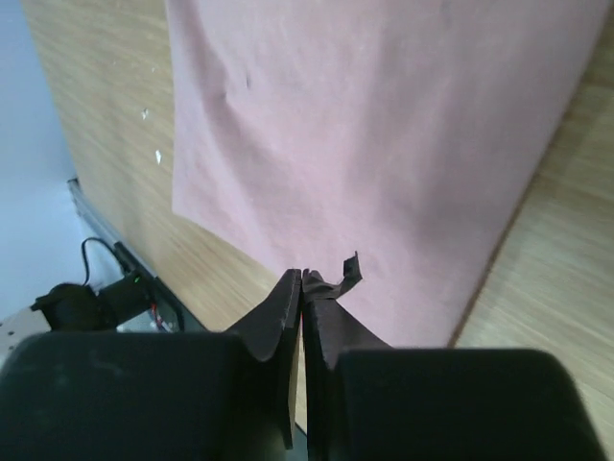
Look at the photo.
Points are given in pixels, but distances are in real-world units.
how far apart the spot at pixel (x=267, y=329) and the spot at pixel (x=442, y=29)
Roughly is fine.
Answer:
13 cm.
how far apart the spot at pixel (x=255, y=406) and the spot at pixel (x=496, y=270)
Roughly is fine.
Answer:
15 cm.
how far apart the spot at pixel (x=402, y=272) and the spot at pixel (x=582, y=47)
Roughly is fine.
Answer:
13 cm.
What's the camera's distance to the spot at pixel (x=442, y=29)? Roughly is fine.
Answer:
14 cm.
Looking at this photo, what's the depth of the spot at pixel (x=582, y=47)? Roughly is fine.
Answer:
12 cm.
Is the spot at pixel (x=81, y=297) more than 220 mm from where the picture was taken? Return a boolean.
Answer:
True
